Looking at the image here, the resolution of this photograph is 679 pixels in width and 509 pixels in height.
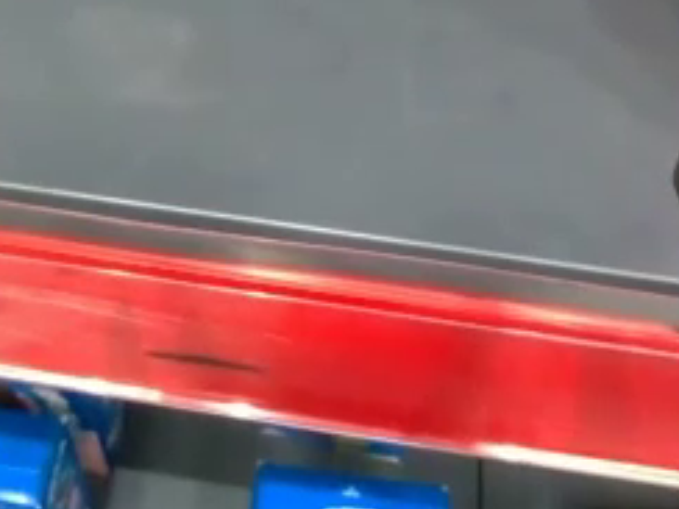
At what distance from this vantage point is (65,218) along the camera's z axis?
0.194 meters

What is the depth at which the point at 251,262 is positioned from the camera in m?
0.193

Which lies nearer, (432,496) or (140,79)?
(140,79)

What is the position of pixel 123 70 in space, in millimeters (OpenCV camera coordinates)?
(-53, -45, 219)

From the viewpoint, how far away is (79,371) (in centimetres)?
20.8

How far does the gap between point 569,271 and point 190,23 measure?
0.112 m

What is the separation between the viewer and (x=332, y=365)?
0.200 metres

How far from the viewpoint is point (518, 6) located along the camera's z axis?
241mm

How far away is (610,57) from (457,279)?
0.264 ft

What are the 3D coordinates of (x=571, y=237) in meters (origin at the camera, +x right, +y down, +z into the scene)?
(0.049, -0.004, 0.198)

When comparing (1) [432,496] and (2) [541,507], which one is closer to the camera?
(1) [432,496]

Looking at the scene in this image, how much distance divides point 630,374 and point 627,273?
0.068ft

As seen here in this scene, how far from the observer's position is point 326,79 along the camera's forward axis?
22.1 centimetres

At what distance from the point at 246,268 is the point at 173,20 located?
3.05 inches

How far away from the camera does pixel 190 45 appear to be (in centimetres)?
22.5

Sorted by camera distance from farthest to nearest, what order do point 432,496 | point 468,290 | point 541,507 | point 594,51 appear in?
point 541,507 > point 432,496 > point 594,51 > point 468,290

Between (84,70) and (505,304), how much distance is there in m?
0.115

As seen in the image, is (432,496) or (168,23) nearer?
(168,23)

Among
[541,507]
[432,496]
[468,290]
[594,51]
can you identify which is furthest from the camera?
[541,507]

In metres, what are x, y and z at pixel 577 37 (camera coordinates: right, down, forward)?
(0.061, -0.056, 0.235)

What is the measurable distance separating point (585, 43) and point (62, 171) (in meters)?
0.134

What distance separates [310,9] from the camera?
0.236 metres

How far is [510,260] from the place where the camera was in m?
0.194
